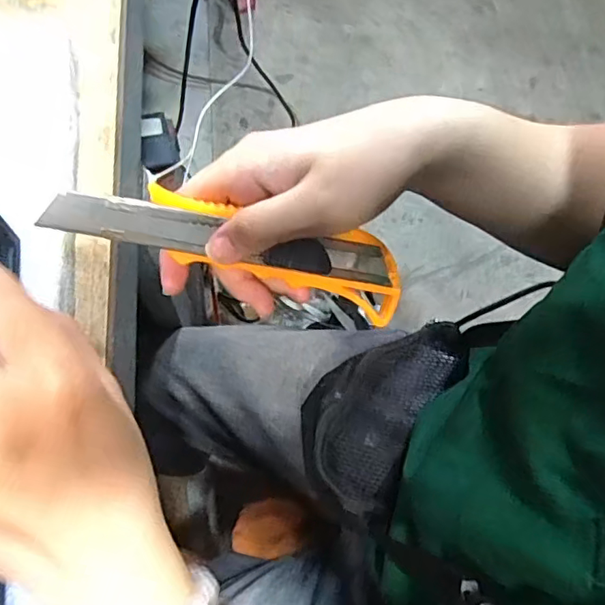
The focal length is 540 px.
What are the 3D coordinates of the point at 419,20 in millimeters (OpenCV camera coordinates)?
(325, -795, 1606)

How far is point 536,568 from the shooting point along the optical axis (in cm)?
23.2

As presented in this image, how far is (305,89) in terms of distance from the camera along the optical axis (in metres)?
1.51

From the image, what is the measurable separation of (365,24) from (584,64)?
0.62 m

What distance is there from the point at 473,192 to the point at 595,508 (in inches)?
6.28

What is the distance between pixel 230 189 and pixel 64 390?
120 mm

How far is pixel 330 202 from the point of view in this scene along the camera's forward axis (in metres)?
0.23

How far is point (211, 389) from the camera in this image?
1.835 ft

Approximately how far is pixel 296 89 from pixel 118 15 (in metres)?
1.19

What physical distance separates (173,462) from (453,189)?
2.353 ft

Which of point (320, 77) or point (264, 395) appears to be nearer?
point (264, 395)

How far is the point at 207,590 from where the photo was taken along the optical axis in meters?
0.20

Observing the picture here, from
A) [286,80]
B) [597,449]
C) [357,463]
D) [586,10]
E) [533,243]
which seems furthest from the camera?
[586,10]

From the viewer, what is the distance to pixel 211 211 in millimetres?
242

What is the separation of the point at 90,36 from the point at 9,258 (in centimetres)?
19.3

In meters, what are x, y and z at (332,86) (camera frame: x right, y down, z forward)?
(0.076, -0.583, 1.522)

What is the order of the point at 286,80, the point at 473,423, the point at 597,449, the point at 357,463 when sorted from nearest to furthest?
the point at 597,449
the point at 473,423
the point at 357,463
the point at 286,80

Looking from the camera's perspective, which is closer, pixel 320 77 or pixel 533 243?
pixel 533 243

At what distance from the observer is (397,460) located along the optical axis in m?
0.41

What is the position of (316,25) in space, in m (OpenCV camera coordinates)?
(0.034, -0.763, 1.555)

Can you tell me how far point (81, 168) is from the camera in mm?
337

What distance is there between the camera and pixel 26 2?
39.0 centimetres

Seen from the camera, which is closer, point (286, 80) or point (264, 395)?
point (264, 395)
